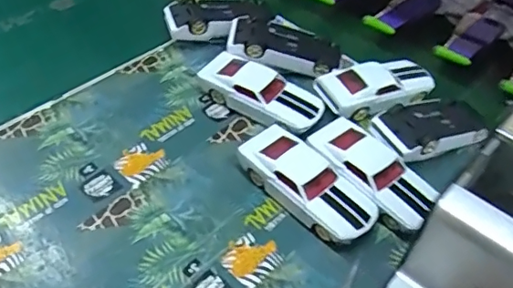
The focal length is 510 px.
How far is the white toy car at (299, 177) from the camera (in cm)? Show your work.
Opposite edges: (250, 138), (365, 233)
True size ≈ 13.0 cm
Size in the image = √((365 − 250)² + (233 − 138)²) = 149 px
Distance = focal length × true size ÷ size in the image = 510 × 13.0 ÷ 149 = 44.5 cm
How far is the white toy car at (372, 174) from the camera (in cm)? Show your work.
Opposite edges: (321, 127), (422, 222)
True size ≈ 12.5 cm
Size in the image = √((422 − 321)² + (222 − 127)²) = 139 px
Distance = focal length × true size ÷ size in the image = 510 × 12.5 ÷ 139 = 45.9 cm
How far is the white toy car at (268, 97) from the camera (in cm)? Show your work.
Opposite edges: (205, 65), (318, 121)
True size ≈ 12.8 cm
Size in the image = √((318 − 205)² + (121 − 65)²) = 126 px
Distance = focal length × true size ÷ size in the image = 510 × 12.8 ÷ 126 = 51.8 cm
